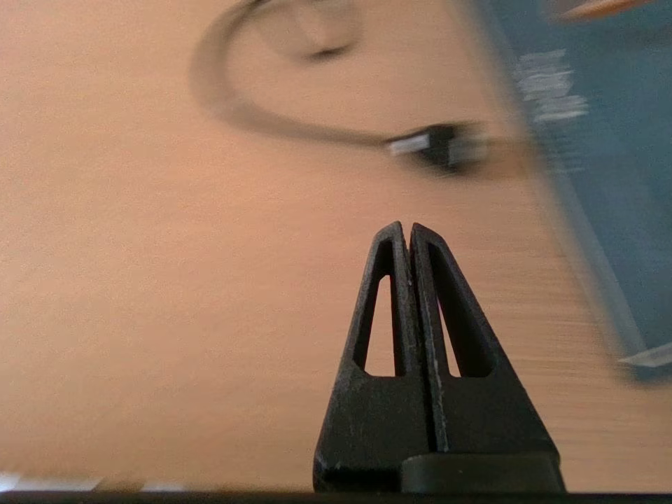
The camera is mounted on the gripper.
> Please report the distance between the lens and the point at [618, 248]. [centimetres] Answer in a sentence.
From the lens, the point at [618, 248] is about 23.6 centimetres away.
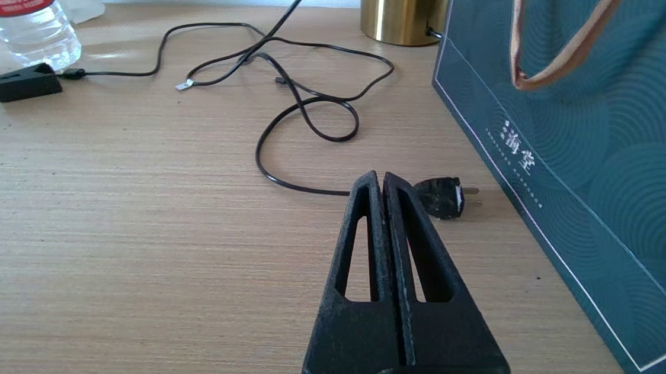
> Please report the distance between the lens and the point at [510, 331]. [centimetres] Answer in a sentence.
From the lens, the point at [510, 331] is about 21.7 centimetres away.
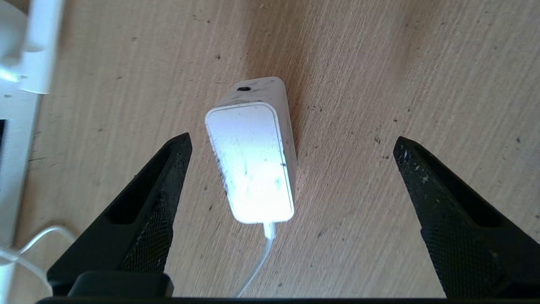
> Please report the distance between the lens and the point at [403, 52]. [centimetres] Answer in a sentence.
From the lens, the point at [403, 52] is about 14.4 centimetres away.
